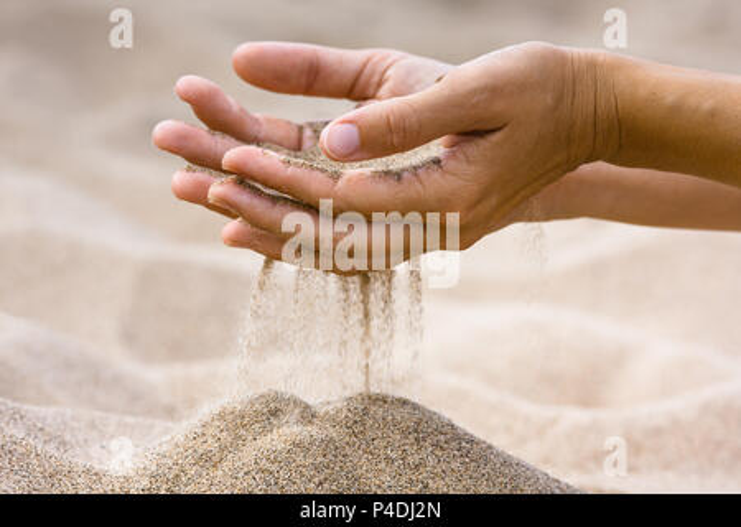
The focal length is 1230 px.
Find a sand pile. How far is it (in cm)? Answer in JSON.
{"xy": [335, 452], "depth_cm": 43.9}
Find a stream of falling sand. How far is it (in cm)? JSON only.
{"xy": [331, 331], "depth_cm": 48.7}
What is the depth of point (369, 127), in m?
0.42
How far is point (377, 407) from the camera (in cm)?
46.6
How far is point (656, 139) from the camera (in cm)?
48.8
